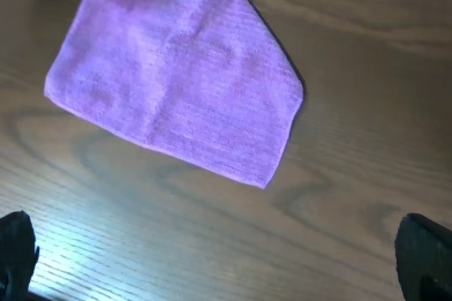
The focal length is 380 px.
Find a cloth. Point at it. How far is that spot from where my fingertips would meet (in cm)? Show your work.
Where the fingertips would meet: pixel (209, 243), depth ~ 9.5 cm
Cloth: pixel (171, 72), depth ~ 43.5 cm
Ahead = object depth - fingertip depth = 43.5 - 9.5 = 34.0 cm
Right of the fingertips ~ -4.4 cm
Down from the fingertips ~ -7.4 cm
Straight-line distance = sqrt(ahead**2 + right**2 + down**2) = sqrt(34.0**2 + (-4.4)**2 + (-7.4)**2) = 35.1 cm
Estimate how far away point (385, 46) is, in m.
0.44
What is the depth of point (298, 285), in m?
0.38
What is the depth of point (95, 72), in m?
0.44
